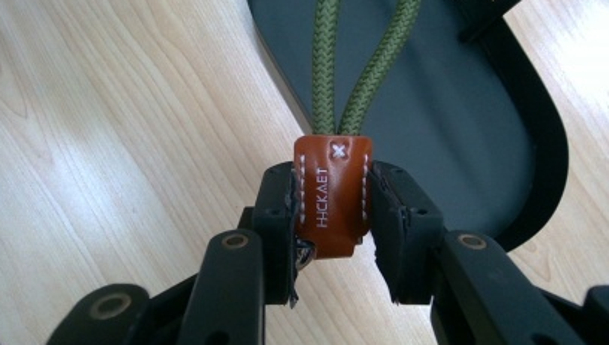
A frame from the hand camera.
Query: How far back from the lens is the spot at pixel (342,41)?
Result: 254 millimetres
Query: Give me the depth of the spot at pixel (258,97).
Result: 251 millimetres
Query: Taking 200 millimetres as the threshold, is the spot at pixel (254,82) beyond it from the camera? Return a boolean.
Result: true
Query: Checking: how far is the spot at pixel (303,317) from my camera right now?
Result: 247 millimetres
